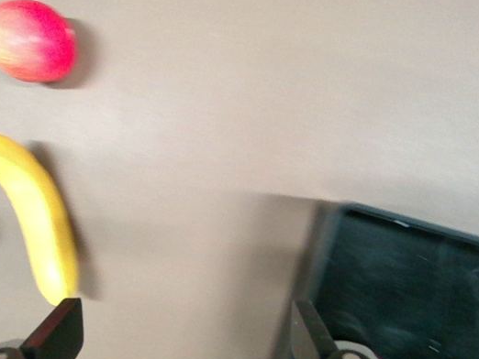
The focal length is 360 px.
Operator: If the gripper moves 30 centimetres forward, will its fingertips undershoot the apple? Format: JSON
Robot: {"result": false}
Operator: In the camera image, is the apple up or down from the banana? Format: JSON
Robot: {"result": "up"}
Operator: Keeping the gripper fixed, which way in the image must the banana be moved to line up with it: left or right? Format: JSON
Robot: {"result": "right"}
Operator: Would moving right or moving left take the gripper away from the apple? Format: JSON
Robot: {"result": "right"}
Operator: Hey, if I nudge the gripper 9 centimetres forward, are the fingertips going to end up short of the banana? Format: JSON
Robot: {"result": true}
